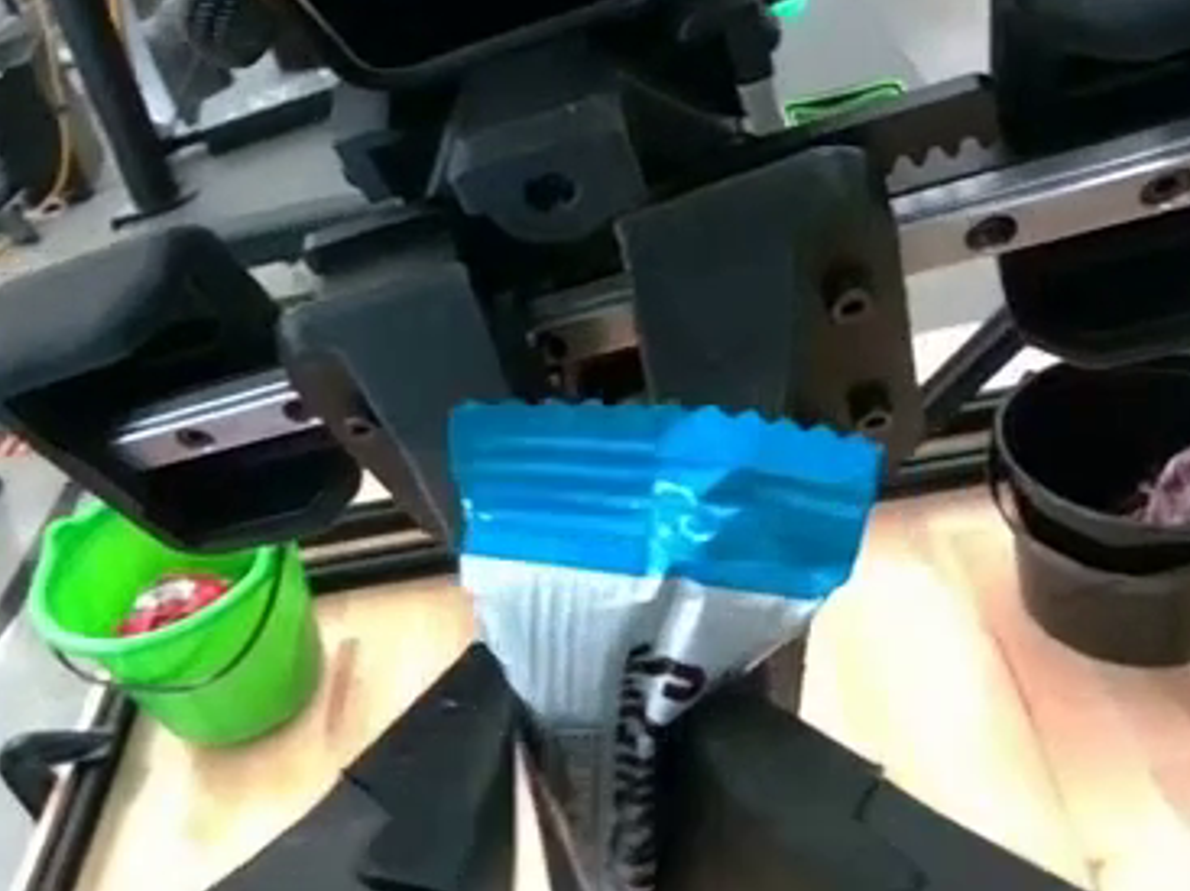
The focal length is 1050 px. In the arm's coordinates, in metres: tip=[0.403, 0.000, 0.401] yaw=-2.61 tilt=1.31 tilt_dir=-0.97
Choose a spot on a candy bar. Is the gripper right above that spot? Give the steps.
Candy bar: pixel (653, 607)
Where the gripper would land: (579, 688)
Error right in the image: about 0.009 m
Error up in the image: about -0.014 m, ignoring height (the point only appears above the landing spot because of the viewpoint)
Image right, in the arm's axes = (cos(yaw), sin(yaw)) = (cos(-2.61), sin(-2.61)) = (-0.862, -0.507)
Image up, in the arm's axes = (-sin(yaw), cos(yaw)) = (0.507, -0.862)
Move = error right * image right + error up * image up = 0.009 * (-0.862, -0.507) + (-0.014) * (0.507, -0.862) = (-0.015, 0.008) m
Target = tip + move = (0.403, 0.000) + (-0.015, 0.008) = (0.388, 0.008) m
Length of the move = sqrt((-0.015)^2 + 0.008^2) = 0.017 m
Lined up (within 0.02 m)? 0.017 < 0.02, so yes
